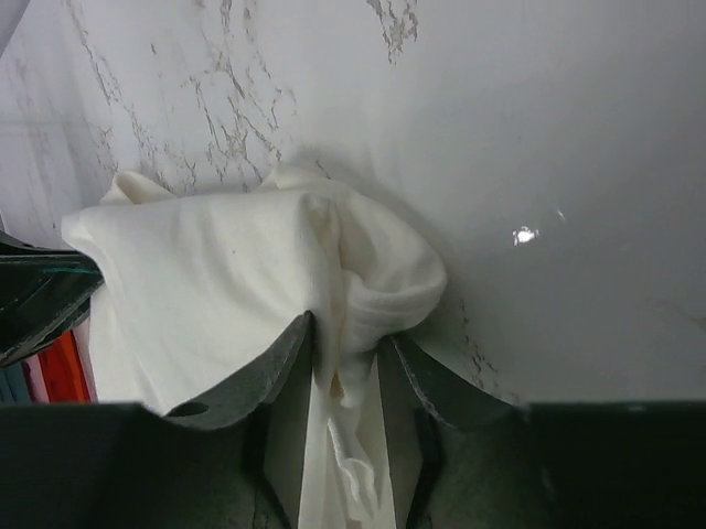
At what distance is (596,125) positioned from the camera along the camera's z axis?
9.6cm

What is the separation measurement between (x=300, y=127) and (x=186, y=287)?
0.10 meters

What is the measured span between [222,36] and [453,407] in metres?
0.18

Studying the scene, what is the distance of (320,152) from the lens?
15.6cm

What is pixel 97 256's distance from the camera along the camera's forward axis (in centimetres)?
25.2

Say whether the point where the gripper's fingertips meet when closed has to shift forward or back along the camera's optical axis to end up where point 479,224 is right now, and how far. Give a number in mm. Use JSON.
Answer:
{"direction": "back", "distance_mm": 29}

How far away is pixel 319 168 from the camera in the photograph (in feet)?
0.52

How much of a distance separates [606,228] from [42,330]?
30.4 centimetres

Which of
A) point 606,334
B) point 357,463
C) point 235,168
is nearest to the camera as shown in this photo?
point 606,334

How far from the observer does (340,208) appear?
147 mm

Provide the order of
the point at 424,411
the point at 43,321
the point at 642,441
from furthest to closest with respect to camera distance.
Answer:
the point at 43,321
the point at 424,411
the point at 642,441

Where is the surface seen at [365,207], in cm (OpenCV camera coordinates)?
(0.5, -1.9, 14.2)

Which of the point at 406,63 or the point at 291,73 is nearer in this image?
the point at 406,63

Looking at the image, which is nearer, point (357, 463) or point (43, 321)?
point (357, 463)

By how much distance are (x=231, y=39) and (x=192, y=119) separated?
1.94 inches

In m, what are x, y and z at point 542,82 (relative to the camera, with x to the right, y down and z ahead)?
(0.045, -0.044, 0.101)

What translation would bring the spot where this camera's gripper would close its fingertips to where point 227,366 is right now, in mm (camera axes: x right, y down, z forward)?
(-57, 28, 58)

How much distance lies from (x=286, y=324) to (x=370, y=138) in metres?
0.08

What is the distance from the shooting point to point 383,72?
0.428 feet

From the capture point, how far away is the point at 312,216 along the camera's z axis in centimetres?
14.8

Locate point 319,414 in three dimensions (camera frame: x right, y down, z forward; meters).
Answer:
(-0.011, 0.051, 0.146)

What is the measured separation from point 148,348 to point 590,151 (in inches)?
9.62

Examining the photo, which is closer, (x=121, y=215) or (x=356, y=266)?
(x=356, y=266)

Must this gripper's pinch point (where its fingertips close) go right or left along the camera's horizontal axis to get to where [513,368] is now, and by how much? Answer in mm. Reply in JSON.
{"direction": "right", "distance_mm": 49}

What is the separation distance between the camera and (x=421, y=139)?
0.13m

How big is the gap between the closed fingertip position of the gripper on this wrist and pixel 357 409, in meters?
0.03

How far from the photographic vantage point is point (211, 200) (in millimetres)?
196
